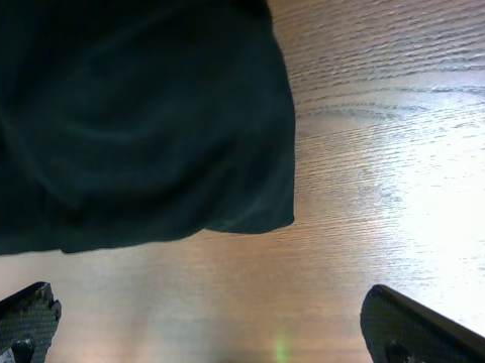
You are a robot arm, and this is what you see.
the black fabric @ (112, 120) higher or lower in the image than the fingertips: Higher.
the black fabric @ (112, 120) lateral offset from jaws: Left 5.7 centimeters.
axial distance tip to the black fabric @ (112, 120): 11.6 centimeters.
